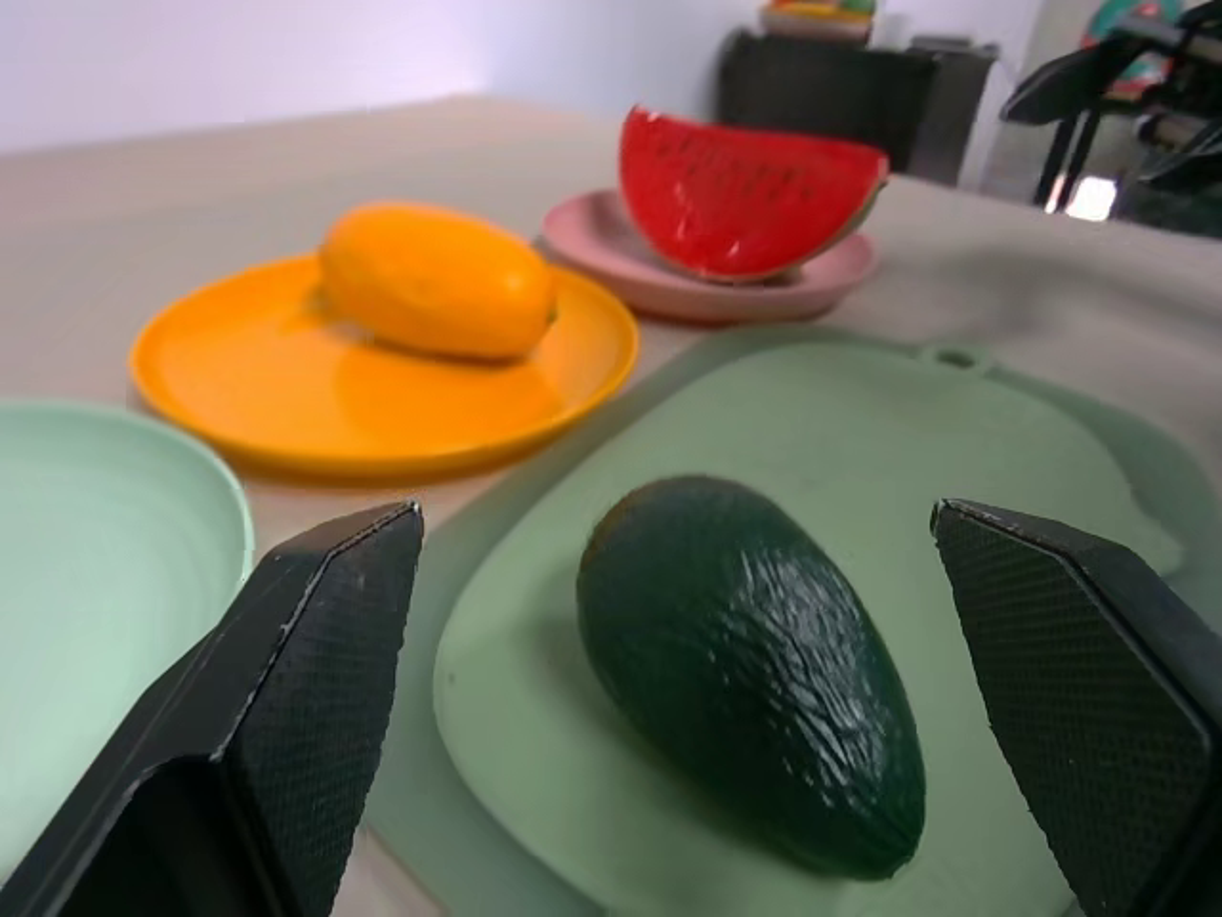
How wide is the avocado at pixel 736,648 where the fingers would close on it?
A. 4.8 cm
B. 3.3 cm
A
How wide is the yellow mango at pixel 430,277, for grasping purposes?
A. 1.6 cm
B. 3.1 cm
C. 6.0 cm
C
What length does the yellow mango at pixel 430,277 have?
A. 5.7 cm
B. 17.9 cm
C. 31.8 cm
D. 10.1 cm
D
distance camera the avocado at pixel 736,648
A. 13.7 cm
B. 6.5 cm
A
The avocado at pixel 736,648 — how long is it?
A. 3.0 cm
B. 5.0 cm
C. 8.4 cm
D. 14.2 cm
C
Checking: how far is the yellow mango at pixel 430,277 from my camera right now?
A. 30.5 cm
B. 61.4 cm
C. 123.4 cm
A
